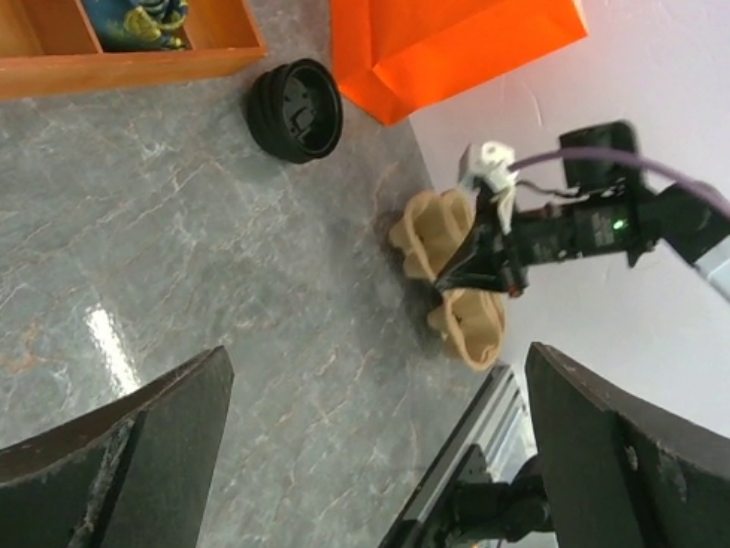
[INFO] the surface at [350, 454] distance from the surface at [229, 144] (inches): 12
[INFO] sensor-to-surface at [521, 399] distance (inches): 37
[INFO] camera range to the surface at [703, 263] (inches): 19
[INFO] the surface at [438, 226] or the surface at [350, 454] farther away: surface at [438, 226]
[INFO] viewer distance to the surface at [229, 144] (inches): 20
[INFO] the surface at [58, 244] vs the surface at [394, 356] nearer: surface at [58, 244]
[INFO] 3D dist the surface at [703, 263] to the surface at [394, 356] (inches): 13
